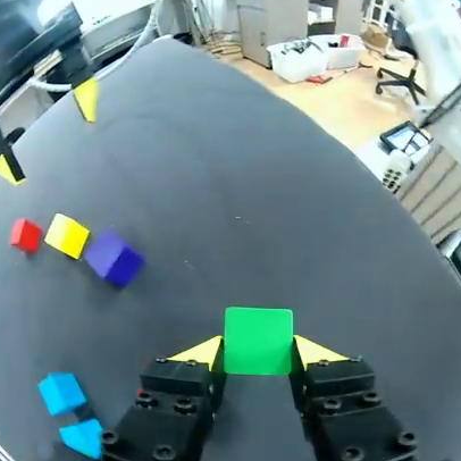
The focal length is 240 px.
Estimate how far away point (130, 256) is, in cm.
16.0
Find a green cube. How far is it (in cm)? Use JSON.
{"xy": [258, 340], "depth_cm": 10.1}
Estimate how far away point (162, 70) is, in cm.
29.1
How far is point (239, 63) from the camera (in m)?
1.581
